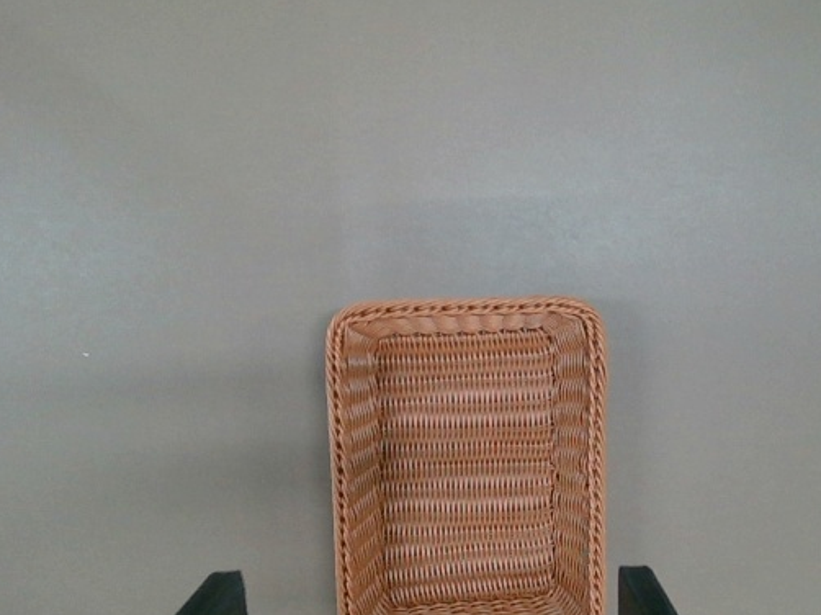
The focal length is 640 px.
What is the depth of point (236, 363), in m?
0.613
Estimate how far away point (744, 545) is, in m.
0.641
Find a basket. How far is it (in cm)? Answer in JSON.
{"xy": [468, 403], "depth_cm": 61.8}
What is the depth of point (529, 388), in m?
0.617
